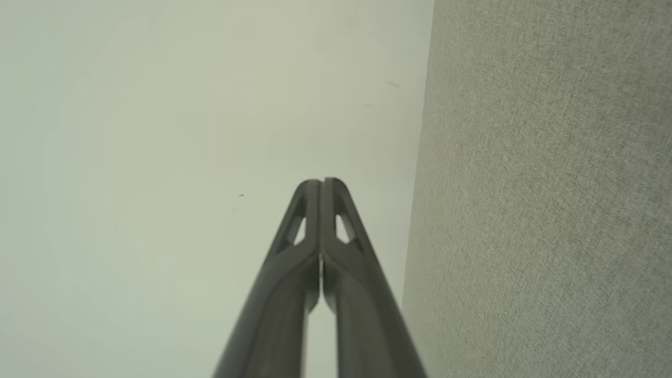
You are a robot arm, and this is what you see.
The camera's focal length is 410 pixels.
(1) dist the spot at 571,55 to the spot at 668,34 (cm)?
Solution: 5.0 cm
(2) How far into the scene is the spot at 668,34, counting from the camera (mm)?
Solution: 139 mm
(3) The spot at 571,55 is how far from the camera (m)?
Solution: 0.188 m
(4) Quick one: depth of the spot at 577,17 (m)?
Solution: 0.183 m
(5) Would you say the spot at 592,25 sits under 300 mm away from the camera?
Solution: Yes
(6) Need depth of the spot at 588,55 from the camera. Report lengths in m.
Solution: 0.178 m
